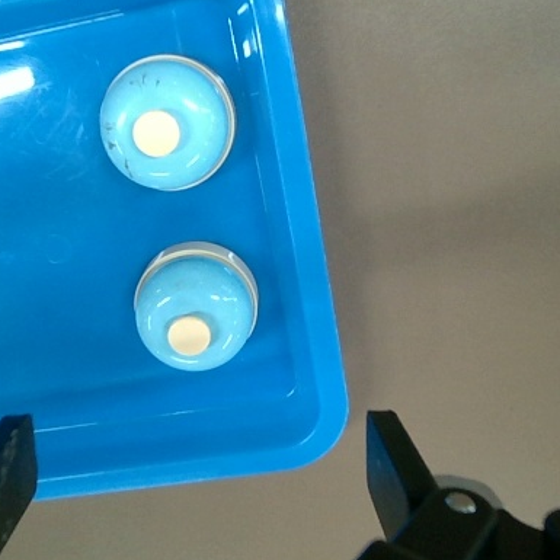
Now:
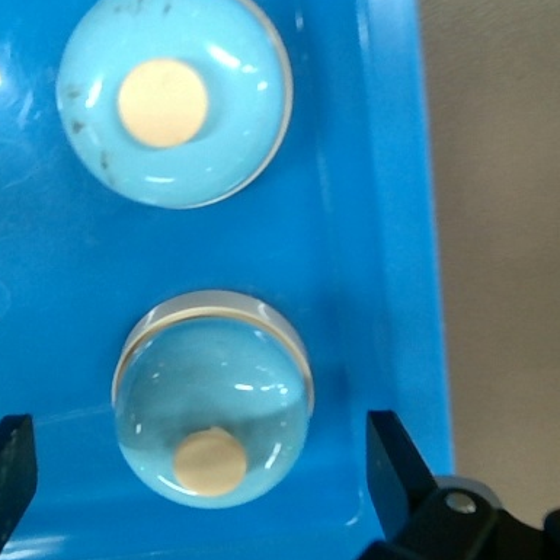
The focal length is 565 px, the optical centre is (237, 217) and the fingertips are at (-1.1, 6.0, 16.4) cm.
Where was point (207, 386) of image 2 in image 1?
[188, 293]
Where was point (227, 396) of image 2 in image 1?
[200, 298]
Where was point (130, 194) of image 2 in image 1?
[142, 182]
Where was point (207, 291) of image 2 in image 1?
[192, 242]
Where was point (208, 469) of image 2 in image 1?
[189, 339]
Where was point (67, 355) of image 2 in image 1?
[106, 283]
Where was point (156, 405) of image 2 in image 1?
[158, 305]
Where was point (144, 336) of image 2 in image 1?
[153, 268]
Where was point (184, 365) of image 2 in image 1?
[175, 282]
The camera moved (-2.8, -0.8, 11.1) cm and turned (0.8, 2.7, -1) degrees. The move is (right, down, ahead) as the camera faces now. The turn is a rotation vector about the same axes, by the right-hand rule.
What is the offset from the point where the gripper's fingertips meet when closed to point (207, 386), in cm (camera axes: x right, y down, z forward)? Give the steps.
In image 1: (188, 293)
Lens distortion: small
Corrected for the turn = (188, 293) rotated by (-0.8, -2.7, 1) degrees = (160, 300)
Shift in y = 300 - 386 = -86 px
Pixels from centre = 300 - 217 = 83 px
Depth = (focal length × move down - pixels from centre × move ahead) / shift = (565 × (-0.8) - 83 × 11.1) / (-86) = (-452 - 921.3) / (-86) = -1373.3 / (-86) = 16.0 cm
Right of the camera = (x - centre x) × depth / focal length = (207 - 237) × 16.0 / 565 = -0.8 cm
Down from the camera = (y - centre y) × depth / focal length = (386 - 217) × 16.0 / 565 = 4.8 cm
From the fingertips = (right, down, depth) - fingertips = (-0.8, 4.8, 16.0) - (-1.1, 6.0, 16.4) = (0.3, -1.2, -0.4) cm
If I closed now, would that point be between the fingertips? maybe
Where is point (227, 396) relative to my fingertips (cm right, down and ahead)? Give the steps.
In image 1: (200, 298)
Lens distortion: small
Corrected for the turn = (200, 298) rotated by (-0.8, -2.7, 1) degrees = (172, 306)
Shift in y = 306 - 396 = -90 px
Pixels from centre = 306 - 217 = 89 px
Depth = (focal length × move down - pixels from centre × move ahead) / shift = (565 × (-0.8) - 89 × 11.1) / (-90) = (-452 - 987.9) / (-90) = -1439.9 / (-90) = 16.0 cm
Right of the camera = (x - centre x) × depth / focal length = (227 - 237) × 16.0 / 565 = -0.3 cm
Down from the camera = (y - centre y) × depth / focal length = (396 - 217) × 16.0 / 565 = 5.1 cm
From the fingertips = (right, down, depth) - fingertips = (-0.3, 5.1, 16.0) - (-1.1, 6.0, 16.4) = (0.8, -0.9, -0.4) cm
If I closed now, would that point be between the fingertips? yes
